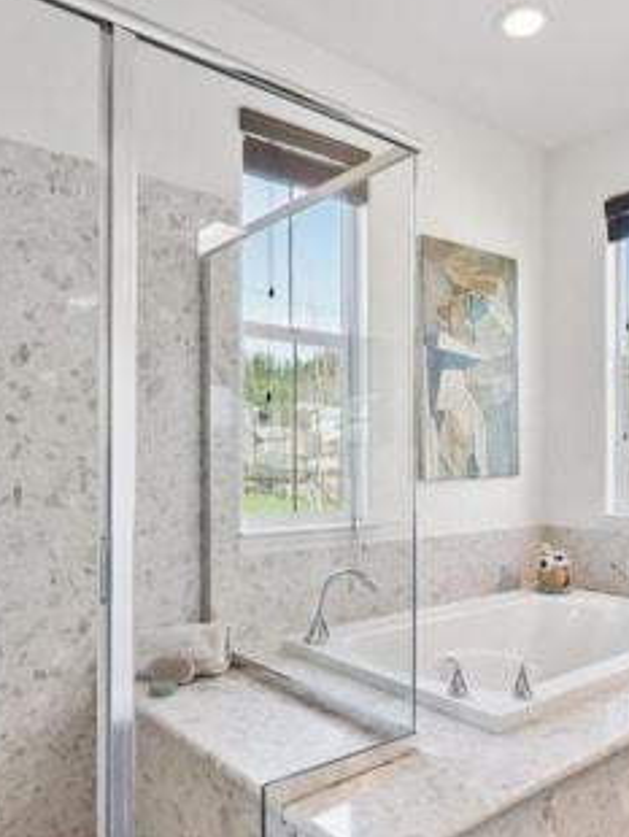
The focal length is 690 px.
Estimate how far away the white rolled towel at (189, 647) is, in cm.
157.9
